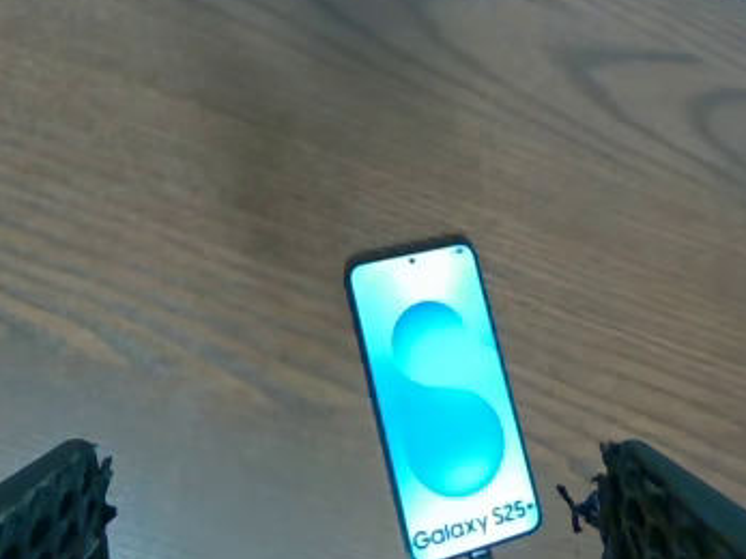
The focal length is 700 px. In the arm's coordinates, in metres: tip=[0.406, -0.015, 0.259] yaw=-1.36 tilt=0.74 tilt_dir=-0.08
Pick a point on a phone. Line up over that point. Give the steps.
Phone: at (458, 467)
Going straight down, the gripper lands at: (208, 431)
Gap right in the image ≈ 0.127 m
Gap up in the image ≈ -0.017 m
Image right, in the arm's axes = (cos(yaw), sin(yaw)) = (cos(-1.36), sin(-1.36)) = (0.209, -0.978)
Image up, in the arm's axes = (-sin(yaw), cos(yaw)) = (0.978, 0.209)
Move = gap right * image right + gap up * image up = 0.127 * (0.209, -0.978) + (-0.017) * (0.978, 0.209) = (0.010, -0.128) m
Target = tip + move = (0.406, -0.015) + (0.010, -0.128) = (0.416, -0.143) m
Distance to move = sqrt(0.010^2 + (-0.128)^2) = 0.128 m
Lined up before moving (within 0.02 m)? 0.128 >= 0.02, so no
